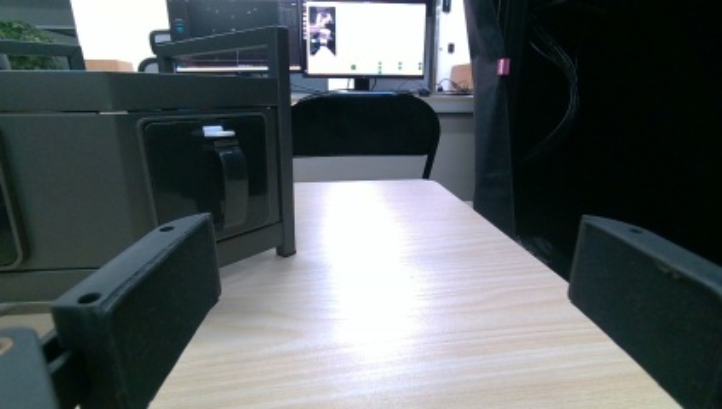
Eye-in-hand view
Give the depth of the spot at (91,263) relative to the camera. Measure in m. Reply in plain English. -> Maybe 0.13 metres.
Give a pixel on a grey box, and its distance along the optical axis in m. -> (87,171), 0.12 metres
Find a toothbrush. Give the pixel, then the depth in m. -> No toothbrush in view, so I can't say.
